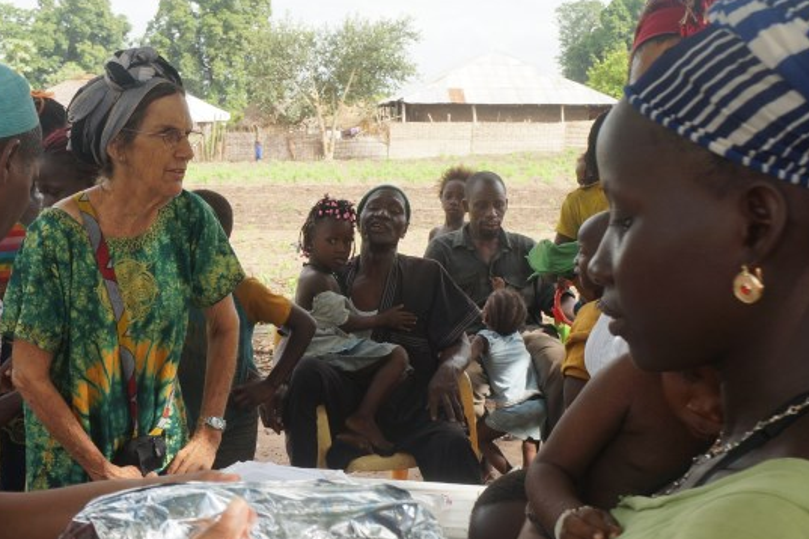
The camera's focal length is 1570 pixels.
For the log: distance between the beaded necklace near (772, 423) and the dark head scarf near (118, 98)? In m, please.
1.5 m
